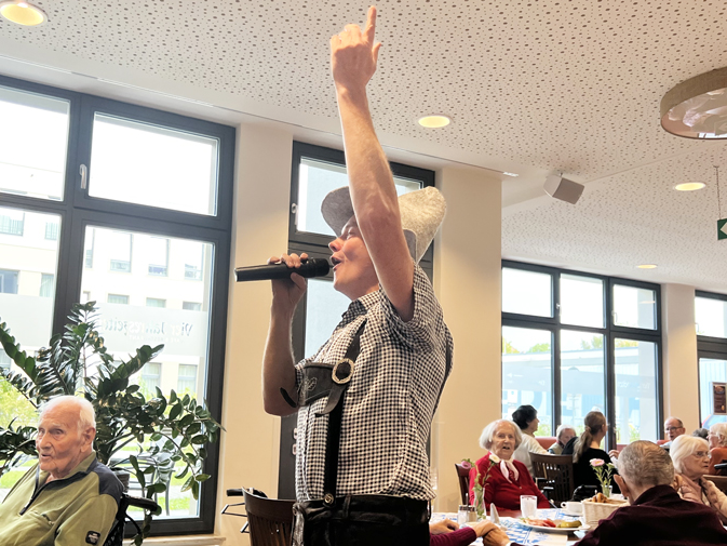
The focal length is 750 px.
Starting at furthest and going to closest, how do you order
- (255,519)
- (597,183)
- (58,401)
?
(597,183) > (58,401) > (255,519)

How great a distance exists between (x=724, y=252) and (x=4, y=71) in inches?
290

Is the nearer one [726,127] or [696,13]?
[696,13]

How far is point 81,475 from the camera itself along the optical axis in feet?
9.46

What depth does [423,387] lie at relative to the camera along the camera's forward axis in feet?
4.17

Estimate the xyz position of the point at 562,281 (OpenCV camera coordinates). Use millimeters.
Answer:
(2616, 114, 10009)

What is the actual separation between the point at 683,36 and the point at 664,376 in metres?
7.73

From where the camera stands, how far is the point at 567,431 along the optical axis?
770 cm

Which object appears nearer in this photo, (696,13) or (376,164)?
(376,164)

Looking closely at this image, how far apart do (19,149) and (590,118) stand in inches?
134

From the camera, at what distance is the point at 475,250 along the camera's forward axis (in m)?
5.86

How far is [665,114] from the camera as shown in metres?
4.21

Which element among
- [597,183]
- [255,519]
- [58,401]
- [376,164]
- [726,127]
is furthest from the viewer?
[597,183]

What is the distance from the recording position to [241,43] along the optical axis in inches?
146

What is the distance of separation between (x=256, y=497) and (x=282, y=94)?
2.62 meters

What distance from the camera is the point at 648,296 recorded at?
1062 cm

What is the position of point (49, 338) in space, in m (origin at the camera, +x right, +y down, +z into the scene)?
(-1.82, 0.38, 4.27)

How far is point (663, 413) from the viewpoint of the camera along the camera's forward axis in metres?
10.3

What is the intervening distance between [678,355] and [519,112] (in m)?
7.09

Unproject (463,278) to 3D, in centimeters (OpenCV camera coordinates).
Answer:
(76, 4, 576)

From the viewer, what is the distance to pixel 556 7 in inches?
128

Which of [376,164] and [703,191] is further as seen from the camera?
[703,191]

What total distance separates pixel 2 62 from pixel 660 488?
3.87m
